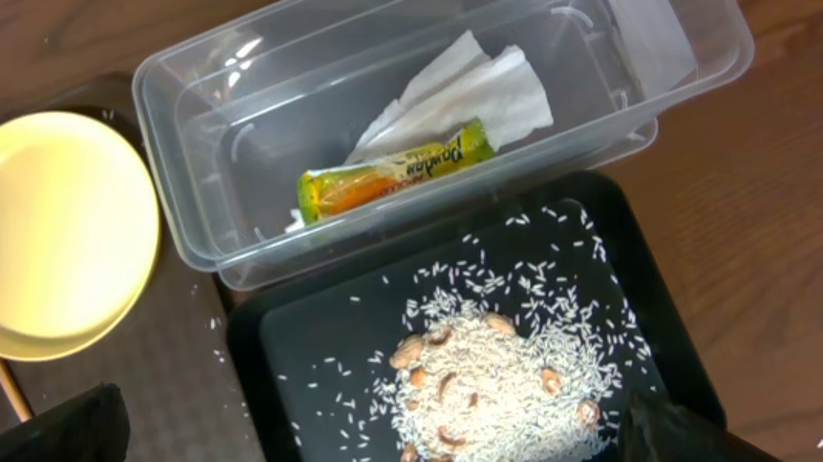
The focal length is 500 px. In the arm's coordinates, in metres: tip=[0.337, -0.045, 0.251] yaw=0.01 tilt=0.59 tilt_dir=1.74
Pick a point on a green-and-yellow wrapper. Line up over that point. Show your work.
Green-and-yellow wrapper: at (338, 188)
Going straight down, the gripper lands at: (407, 355)
Error right in the picture ≈ -0.043 m
Error up in the picture ≈ 0.108 m
Picture right, in the arm's axes = (cos(yaw), sin(yaw)) = (cos(0.01), sin(0.01)) = (1.000, 0.010)
Picture up, in the arm's axes = (-sin(yaw), cos(yaw)) = (-0.010, 1.000)
Move = error right × picture right + error up × picture up = -0.043 × (1.000, 0.010) + 0.108 × (-0.010, 1.000) = (-0.044, 0.108) m
Goal = tip + move = (0.337, -0.045) + (-0.044, 0.108) = (0.293, 0.063) m
Length of the move = √((-0.044)² + 0.108²) = 0.117 m
Lined up before the move (within 0.02 m)? 0.117 ≥ 0.02, so no
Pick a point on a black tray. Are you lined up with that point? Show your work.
Black tray: at (301, 325)
Going straight down, the gripper lands at: (407, 355)
Error right in the picture ≈ -0.075 m
Error up in the picture ≈ 0.020 m
Picture right, in the arm's axes = (cos(yaw), sin(yaw)) = (cos(0.01), sin(0.01)) = (1.000, 0.010)
Picture up, in the arm's axes = (-sin(yaw), cos(yaw)) = (-0.010, 1.000)
Move = error right × picture right + error up × picture up = -0.075 × (1.000, 0.010) + 0.020 × (-0.010, 1.000) = (-0.075, 0.019) m
Goal = tip + move = (0.337, -0.045) + (-0.075, 0.019) = (0.262, -0.026) m
Length of the move = √((-0.075)² + 0.019²) = 0.077 m
Lined up (within 0.02 m)? 0.077 ≥ 0.02, so no
